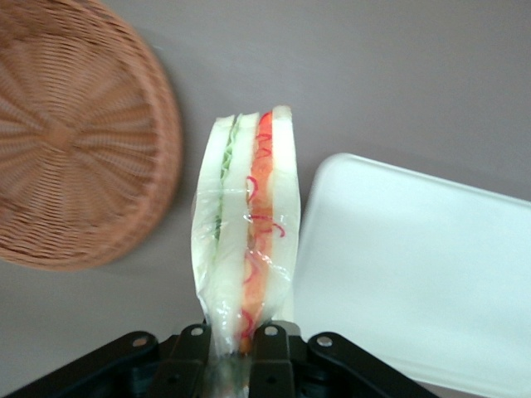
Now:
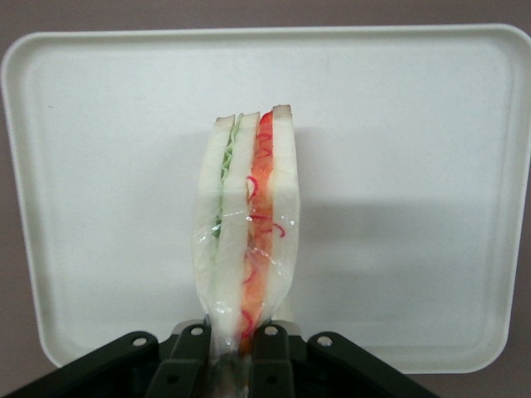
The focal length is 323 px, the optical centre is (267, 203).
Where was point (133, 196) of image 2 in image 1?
[358, 253]
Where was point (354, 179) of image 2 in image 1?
[490, 277]
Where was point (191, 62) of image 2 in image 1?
[424, 188]
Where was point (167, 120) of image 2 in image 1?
[396, 215]
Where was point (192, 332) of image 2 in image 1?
on the gripper
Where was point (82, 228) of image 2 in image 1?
[320, 263]
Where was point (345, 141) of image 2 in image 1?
[493, 255]
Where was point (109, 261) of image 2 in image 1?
[328, 286]
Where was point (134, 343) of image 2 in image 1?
on the gripper
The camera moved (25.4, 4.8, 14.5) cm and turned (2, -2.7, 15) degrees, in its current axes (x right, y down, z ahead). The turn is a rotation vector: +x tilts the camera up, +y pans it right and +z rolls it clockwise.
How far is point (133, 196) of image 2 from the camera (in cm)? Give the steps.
Same point in image 1: (358, 253)
Lens distortion: small
With the camera's turn undone = (358, 253) rotated by (-2, 2.7, -15) degrees = (387, 237)
Disparity in x = 387 - 133 = 254 px
Pixels from centre = 387 - 267 = 120 px
Depth = (focal length * move right - pixels from centre * move ahead) / disparity = (323 * 25.4 - 120 * 14.5) / 254 = (8204.2 - 1740) / 254 = 6464.2 / 254 = 25.4 cm
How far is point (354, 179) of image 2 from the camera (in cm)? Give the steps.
Same point in image 1: (490, 277)
Lens distortion: small
With the camera's turn undone = (490, 277) rotated by (-2, 2.7, -15) degrees = (528, 227)
Disparity in x = 528 - 354 = 174 px
Pixels from centre = 528 - 267 = 261 px
Depth = (focal length * move right - pixels from centre * move ahead) / disparity = (323 * 25.4 - 261 * 14.5) / 174 = (8204.2 - 3784.5) / 174 = 4419.7 / 174 = 25.4 cm
